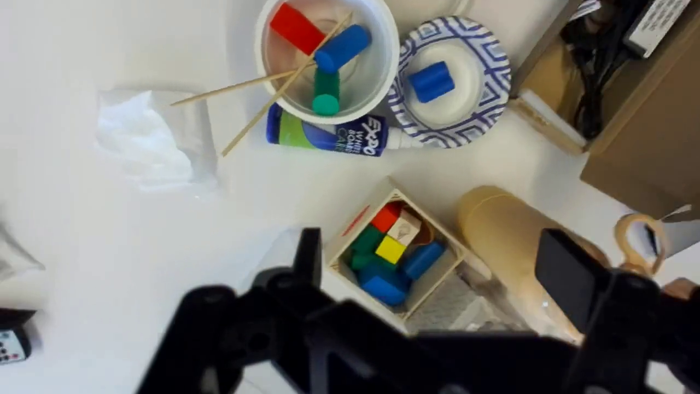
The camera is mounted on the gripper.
Give a pixel on a round white bowl, and its distance along the optical axis in inches. (Use "N/A" if it's out of view.)
(380,70), 18.3 in
Any blue-and-white patterned paper plate in view? Yes or no?
Yes.
At which pixel can you see the blue-and-green plastic Expo bottle, and how far away, in inches? (Use "N/A" if it's out of view.)
(328,131), 18.7 in
